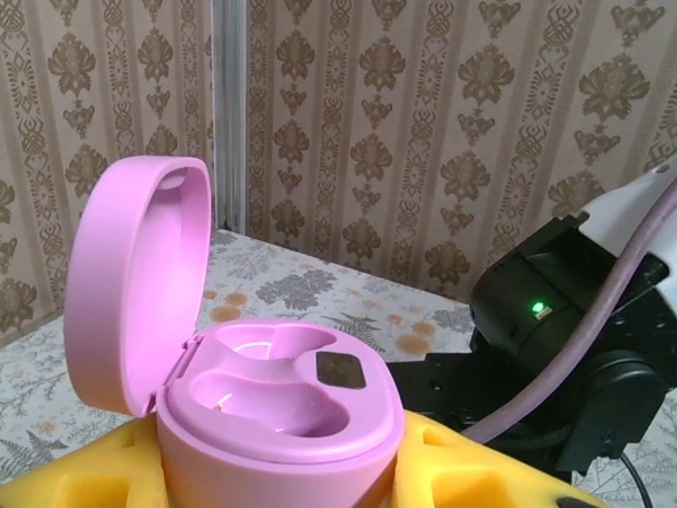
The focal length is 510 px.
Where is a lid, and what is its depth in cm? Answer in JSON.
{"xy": [137, 352], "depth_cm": 8.2}
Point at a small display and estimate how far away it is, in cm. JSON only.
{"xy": [337, 369], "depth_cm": 9.1}
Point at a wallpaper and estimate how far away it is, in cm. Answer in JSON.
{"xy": [11, 67], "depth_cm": 55.8}
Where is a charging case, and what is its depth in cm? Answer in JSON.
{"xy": [280, 414], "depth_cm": 8.2}
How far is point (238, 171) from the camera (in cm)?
91.3
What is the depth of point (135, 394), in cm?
7.5
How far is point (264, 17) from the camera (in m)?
0.79
